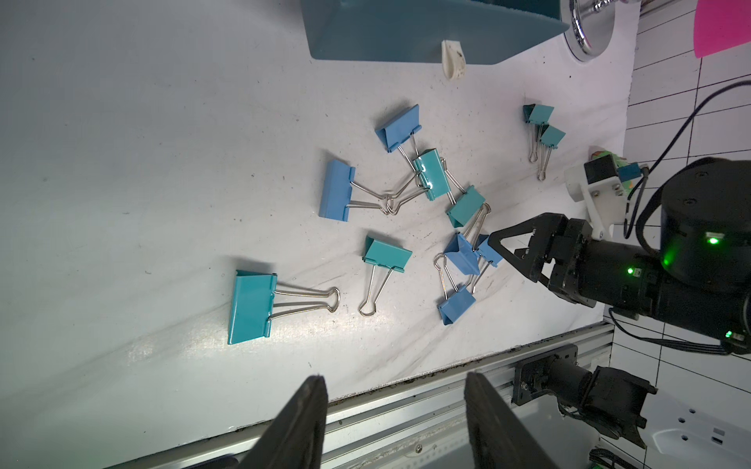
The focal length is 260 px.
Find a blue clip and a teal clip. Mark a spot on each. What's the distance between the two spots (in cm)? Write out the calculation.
Blue clip: pixel (403, 126), depth ~ 28.1 cm
Teal clip: pixel (434, 179), depth ~ 30.7 cm
Offset in the image plane ~ 6.2 cm
Depth offset = 30.7 - 28.1 = 2.6 cm
Total distance = sqrt(offset in the image plane**2 + depth offset**2) = sqrt(6.2**2 + 2.6**2) = 6.7 cm
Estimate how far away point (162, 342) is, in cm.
20.1
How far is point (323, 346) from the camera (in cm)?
26.9
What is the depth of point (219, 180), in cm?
21.1
